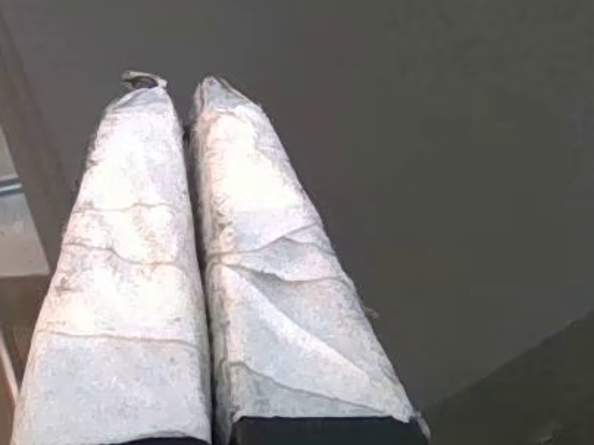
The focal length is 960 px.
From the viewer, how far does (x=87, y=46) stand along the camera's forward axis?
0.997 ft

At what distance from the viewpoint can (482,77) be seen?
0.35 meters

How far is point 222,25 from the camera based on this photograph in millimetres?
326

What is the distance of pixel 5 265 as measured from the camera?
877 millimetres

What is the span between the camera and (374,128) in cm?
32.5

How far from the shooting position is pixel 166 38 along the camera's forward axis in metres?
0.32

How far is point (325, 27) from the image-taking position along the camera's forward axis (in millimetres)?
339

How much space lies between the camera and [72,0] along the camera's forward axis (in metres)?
0.31
